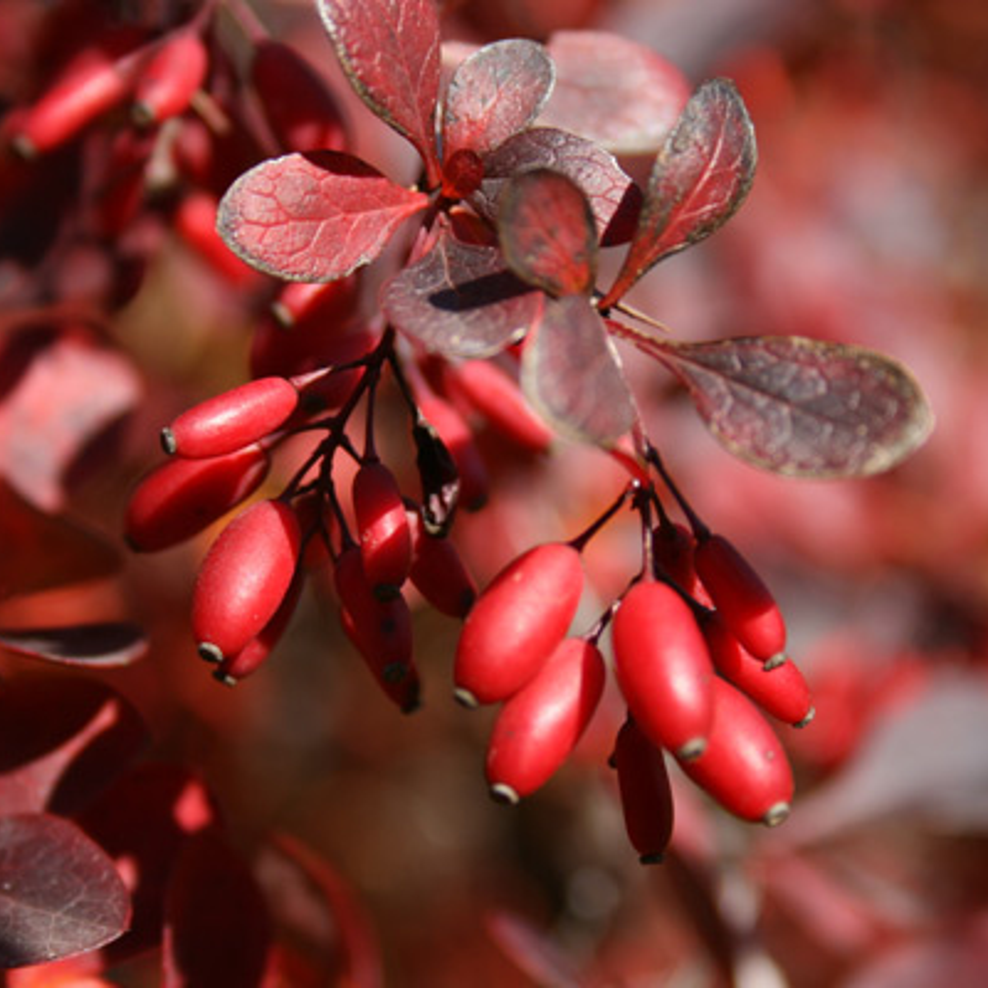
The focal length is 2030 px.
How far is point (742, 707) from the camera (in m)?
0.114
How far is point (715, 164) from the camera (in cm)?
11.4
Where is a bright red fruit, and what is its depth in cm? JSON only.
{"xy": [663, 668], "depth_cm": 10.9}
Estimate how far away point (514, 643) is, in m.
0.112
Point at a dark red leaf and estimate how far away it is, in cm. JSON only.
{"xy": [801, 403], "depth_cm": 10.9}
